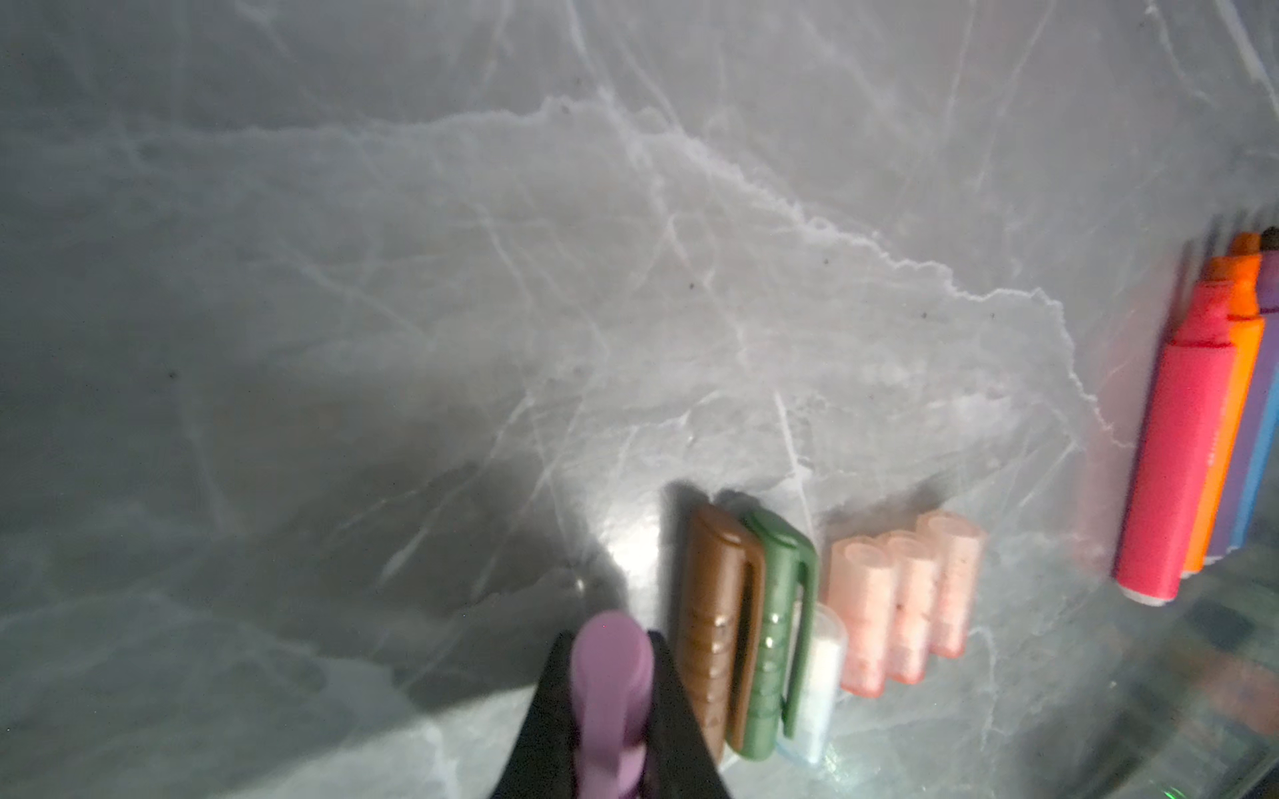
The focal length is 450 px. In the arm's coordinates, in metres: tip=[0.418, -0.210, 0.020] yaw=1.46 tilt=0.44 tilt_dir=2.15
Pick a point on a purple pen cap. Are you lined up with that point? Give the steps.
Purple pen cap: at (612, 664)
Going straight down, the gripper lands at: (610, 663)
Error right in the image ≈ -0.006 m
Error up in the image ≈ 0.013 m
Image right, in the arm's axes = (cos(yaw), sin(yaw)) = (cos(1.46), sin(1.46)) = (0.111, 0.994)
Image up, in the arm's axes = (-sin(yaw), cos(yaw)) = (-0.994, 0.111)
Move = error right × image right + error up × image up = -0.006 × (0.111, 0.994) + 0.013 × (-0.994, 0.111) = (-0.014, -0.005) m
Target = tip + move = (0.418, -0.210) + (-0.014, -0.005) = (0.404, -0.215) m
Distance to move = √((-0.014)² + (-0.005)²) = 0.015 m
Lined up (within 0.02 m)? 0.015 < 0.02, so yes
